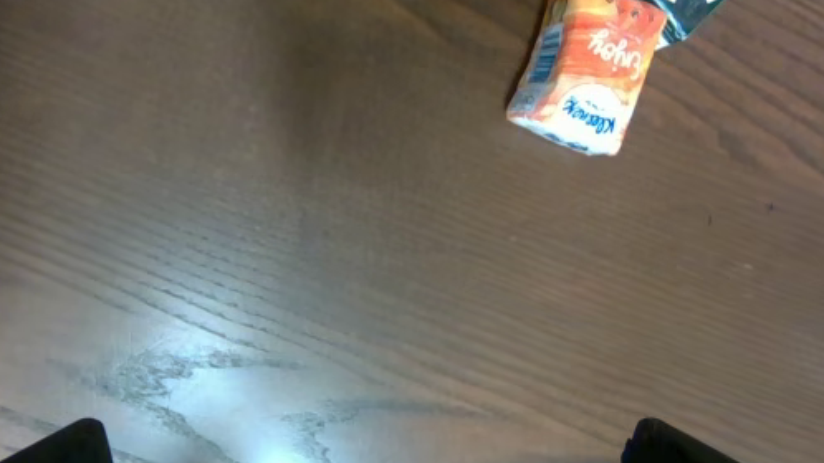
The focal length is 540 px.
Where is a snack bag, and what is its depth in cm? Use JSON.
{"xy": [574, 101], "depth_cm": 24.8}
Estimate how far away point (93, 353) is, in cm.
26.6
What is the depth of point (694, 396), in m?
0.32
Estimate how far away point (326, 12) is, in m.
0.26
